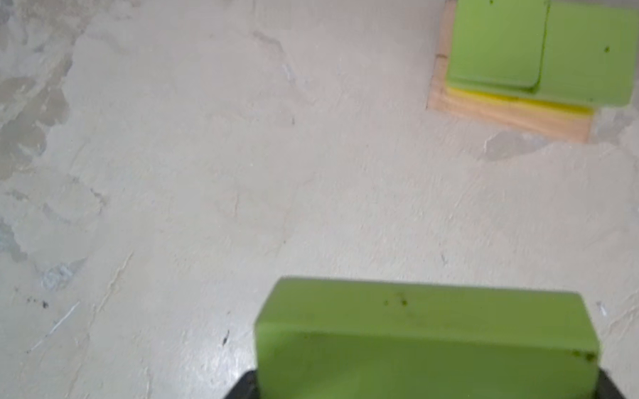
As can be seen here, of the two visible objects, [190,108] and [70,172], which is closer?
[190,108]

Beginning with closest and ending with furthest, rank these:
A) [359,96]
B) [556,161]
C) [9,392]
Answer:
1. [556,161]
2. [359,96]
3. [9,392]

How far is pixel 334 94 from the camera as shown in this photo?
242 mm

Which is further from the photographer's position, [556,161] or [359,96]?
[359,96]

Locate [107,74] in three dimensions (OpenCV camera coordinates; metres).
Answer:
(-0.108, -0.064, 0.277)

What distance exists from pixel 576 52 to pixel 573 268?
117 mm

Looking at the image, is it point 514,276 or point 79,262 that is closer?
point 514,276

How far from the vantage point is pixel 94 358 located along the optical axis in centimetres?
29.7

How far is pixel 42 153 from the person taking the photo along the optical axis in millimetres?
293

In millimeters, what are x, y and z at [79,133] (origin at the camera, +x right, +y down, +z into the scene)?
(-123, -36, 286)

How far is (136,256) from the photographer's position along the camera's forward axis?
0.283m

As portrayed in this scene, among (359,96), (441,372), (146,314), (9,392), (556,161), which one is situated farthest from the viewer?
(9,392)

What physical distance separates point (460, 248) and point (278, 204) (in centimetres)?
9.4

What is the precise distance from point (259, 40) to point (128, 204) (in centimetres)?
10.7

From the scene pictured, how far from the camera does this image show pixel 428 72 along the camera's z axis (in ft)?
0.745

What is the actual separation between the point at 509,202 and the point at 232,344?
0.157m

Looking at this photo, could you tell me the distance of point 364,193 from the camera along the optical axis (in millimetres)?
243

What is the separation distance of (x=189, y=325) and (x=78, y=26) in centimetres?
15.9

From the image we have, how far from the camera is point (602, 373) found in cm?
8.6

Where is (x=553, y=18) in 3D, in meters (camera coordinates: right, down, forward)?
(0.075, -0.055, 0.138)

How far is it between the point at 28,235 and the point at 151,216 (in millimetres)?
70

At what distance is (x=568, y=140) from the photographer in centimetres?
20.0

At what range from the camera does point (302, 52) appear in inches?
9.64
